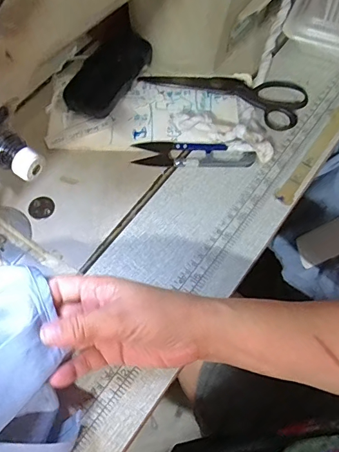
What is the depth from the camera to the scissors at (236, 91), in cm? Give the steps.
Edges: (141, 76), (290, 129)
Real size parallel to the image plane ≈ 16.8 cm
Apparent size = √((290 − 141)² + (129 − 76)²) = 158 px
Focal length ≈ 420 px
Distance from the camera = focal length × real size / apparent size = 420 × 16.8 / 158 = 44.7 cm
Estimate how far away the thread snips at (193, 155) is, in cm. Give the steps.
Edges: (132, 160), (255, 162)
Real size parallel to the image plane ≈ 12.1 cm
Apparent size = √((255 − 132)² + (162 − 160)²) = 123 px
Distance from the camera = focal length × real size / apparent size = 420 × 12.1 / 123 = 41.3 cm
